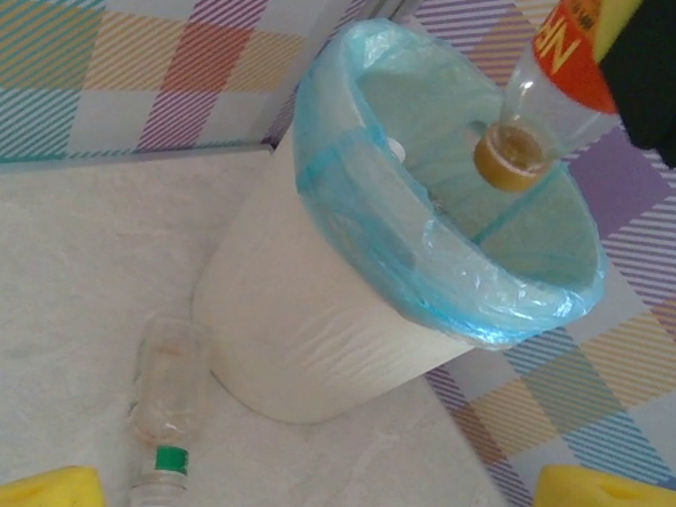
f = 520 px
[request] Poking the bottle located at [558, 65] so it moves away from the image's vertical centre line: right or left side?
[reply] Left.
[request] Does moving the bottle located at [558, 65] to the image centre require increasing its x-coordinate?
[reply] No.
